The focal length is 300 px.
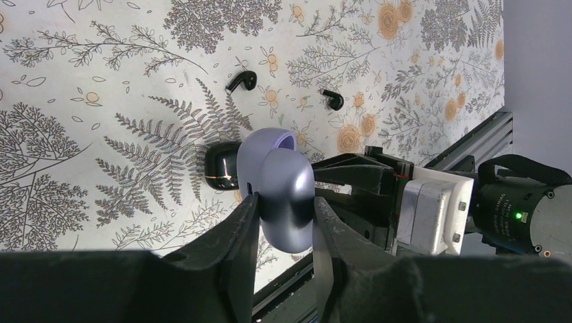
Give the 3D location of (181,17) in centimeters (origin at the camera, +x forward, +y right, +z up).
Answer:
(24.7, -8.7, 12.1)

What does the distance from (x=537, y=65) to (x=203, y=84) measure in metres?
0.700

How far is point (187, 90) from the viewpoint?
10.15 inches

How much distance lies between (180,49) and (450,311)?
268 millimetres

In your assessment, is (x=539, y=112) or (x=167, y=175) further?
(x=539, y=112)

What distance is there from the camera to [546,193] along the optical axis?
7.42 inches

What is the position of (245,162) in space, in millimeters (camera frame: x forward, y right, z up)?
(160, -22, 0)

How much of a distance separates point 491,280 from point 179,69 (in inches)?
10.38

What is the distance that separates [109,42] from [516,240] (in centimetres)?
32.4

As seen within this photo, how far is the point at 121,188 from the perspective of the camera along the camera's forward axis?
238 millimetres

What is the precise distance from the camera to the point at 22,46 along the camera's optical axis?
194 mm

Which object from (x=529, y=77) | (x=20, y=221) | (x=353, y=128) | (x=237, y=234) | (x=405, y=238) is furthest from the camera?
(x=529, y=77)

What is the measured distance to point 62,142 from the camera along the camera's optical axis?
21.2cm

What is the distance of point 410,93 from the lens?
44.4 centimetres

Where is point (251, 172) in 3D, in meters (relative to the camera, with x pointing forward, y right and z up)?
(0.158, -0.018, -0.006)

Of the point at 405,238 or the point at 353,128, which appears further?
the point at 353,128

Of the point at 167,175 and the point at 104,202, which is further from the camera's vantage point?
the point at 167,175

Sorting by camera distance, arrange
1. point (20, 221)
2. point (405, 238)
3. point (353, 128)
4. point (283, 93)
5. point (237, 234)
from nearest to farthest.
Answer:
point (237, 234)
point (405, 238)
point (20, 221)
point (283, 93)
point (353, 128)

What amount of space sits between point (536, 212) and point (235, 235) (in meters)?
0.202

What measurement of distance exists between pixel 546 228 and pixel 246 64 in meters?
0.266

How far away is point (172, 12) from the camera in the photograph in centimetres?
24.2

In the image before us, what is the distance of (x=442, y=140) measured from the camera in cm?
51.8

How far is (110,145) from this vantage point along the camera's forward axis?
230 millimetres
